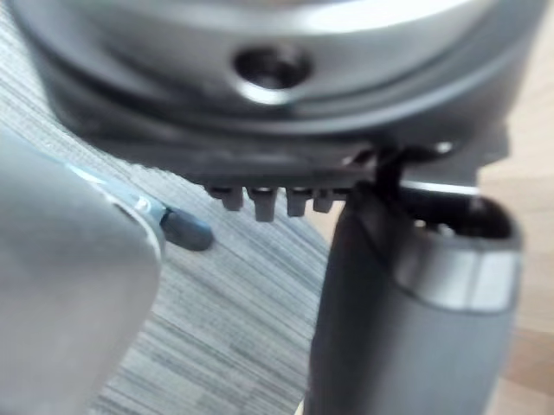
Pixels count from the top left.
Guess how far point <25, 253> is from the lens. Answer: 11.7 centimetres
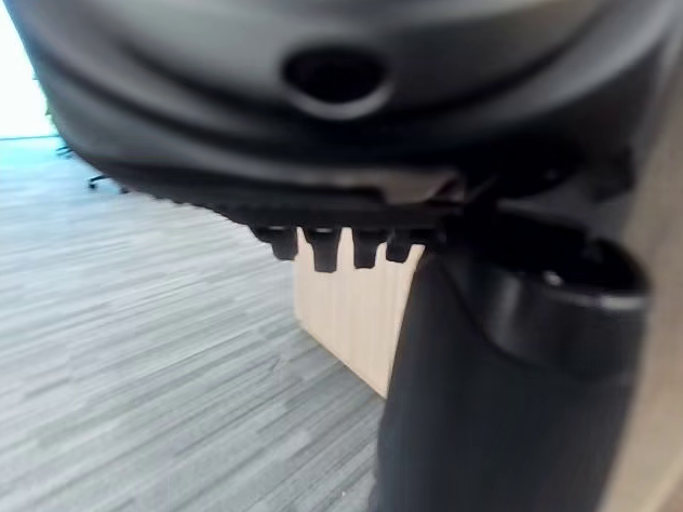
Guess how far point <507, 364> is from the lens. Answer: 4.8 centimetres
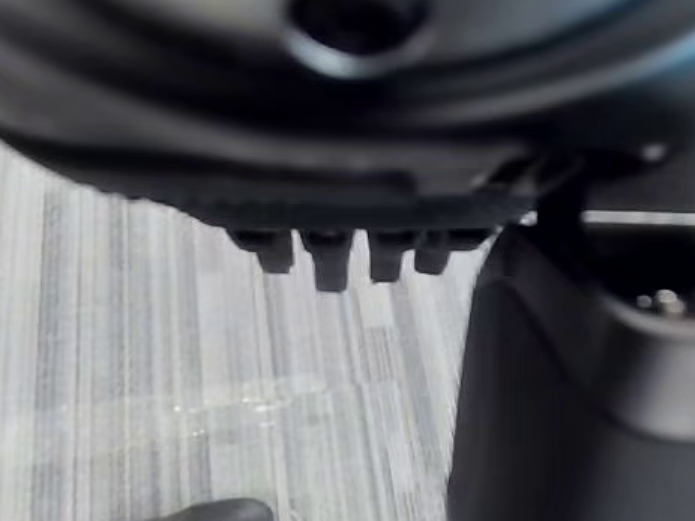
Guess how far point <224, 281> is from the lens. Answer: 61.0 centimetres
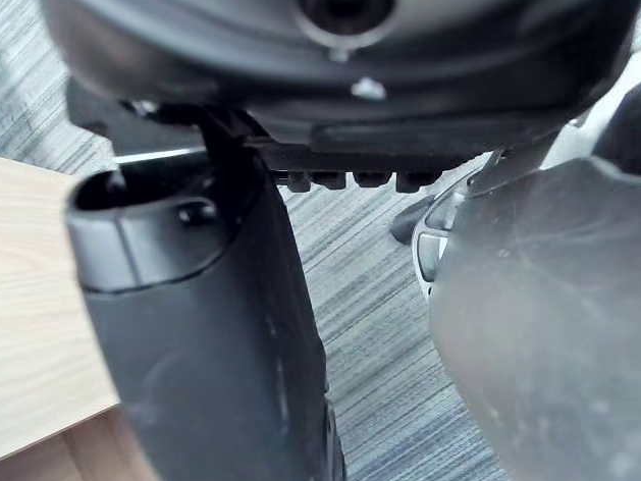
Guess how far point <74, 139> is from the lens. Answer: 81.5 centimetres
